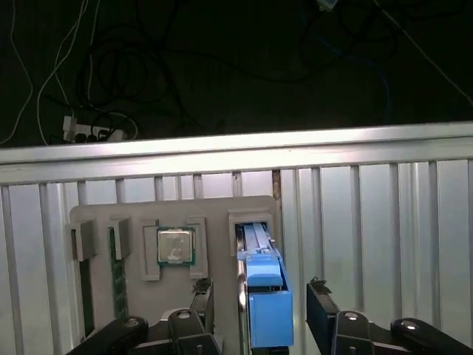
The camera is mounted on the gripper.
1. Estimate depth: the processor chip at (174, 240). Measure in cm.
That's 27.8 centimetres.
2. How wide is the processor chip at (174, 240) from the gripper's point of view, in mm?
About 34 millimetres across.
